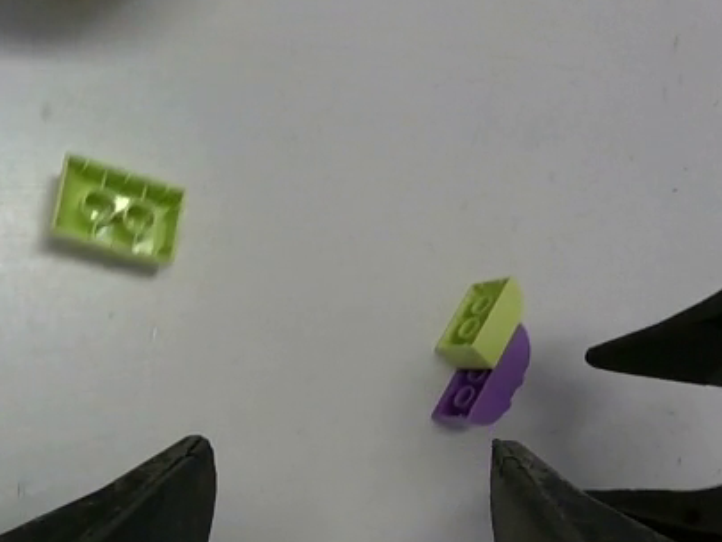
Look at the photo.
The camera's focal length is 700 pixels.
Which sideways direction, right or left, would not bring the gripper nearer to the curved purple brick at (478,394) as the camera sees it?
left
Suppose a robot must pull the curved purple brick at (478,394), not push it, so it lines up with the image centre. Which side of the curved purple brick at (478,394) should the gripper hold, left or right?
left
